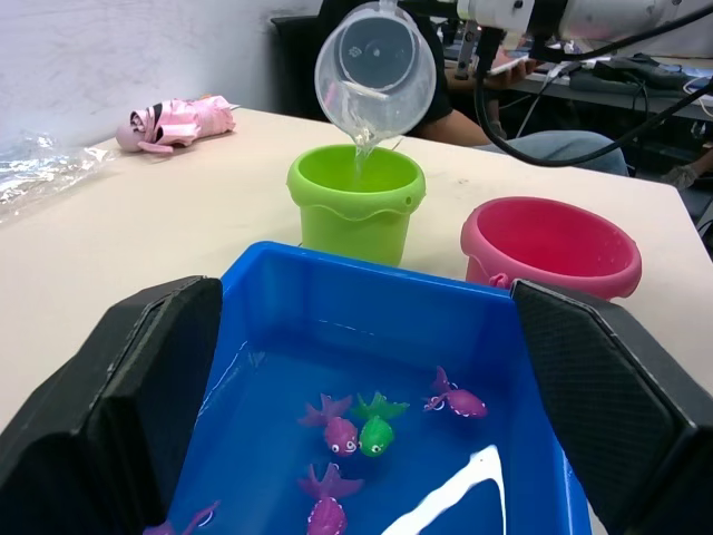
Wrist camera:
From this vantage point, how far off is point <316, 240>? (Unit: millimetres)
325 millimeters
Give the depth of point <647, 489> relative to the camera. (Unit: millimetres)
61 millimeters
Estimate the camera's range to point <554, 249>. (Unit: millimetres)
326 millimeters
